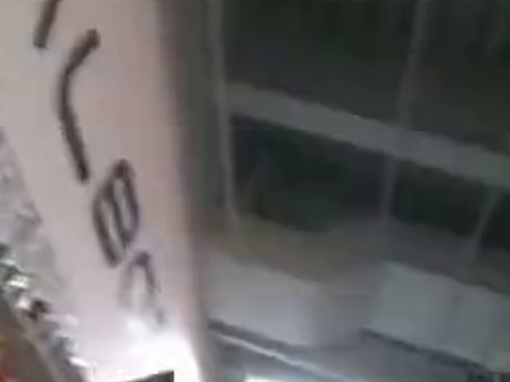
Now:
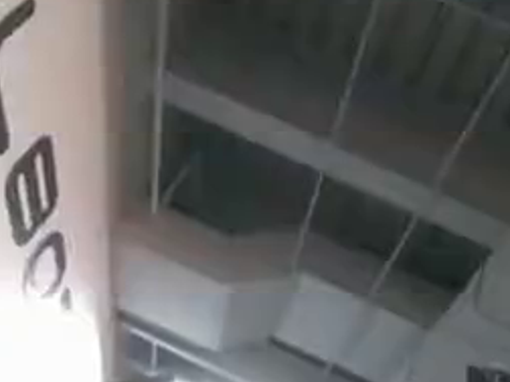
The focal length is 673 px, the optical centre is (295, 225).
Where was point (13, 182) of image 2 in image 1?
[98, 208]
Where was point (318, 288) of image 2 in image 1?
[405, 274]
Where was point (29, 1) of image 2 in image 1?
[91, 33]
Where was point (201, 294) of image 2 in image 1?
[289, 294]
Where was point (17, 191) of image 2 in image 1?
[102, 216]
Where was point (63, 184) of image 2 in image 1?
[144, 205]
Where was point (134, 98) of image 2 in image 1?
[200, 111]
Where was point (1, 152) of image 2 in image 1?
[84, 181]
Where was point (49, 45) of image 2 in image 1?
[116, 72]
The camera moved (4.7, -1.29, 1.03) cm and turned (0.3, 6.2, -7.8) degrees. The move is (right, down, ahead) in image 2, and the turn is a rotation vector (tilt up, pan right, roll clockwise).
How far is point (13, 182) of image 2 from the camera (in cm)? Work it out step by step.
Same point in image 1: (98, 208)
Lens distortion: small
Without the rotation = (98, 208) rotated by (-0.3, -6.2, 7.8) degrees = (20, 178)
Parallax in x = 20 - 13 = 7 px, too small to triangulate
Depth by eye: about 329.9 cm
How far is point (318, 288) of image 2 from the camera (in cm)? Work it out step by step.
Same point in image 1: (405, 274)
Lens distortion: small
Without the rotation = (405, 274) rotated by (-0.3, -6.2, 7.8) degrees = (324, 286)
Parallax in x = 324 - 318 = 6 px, too small to triangulate
Depth by eye: about 545.9 cm
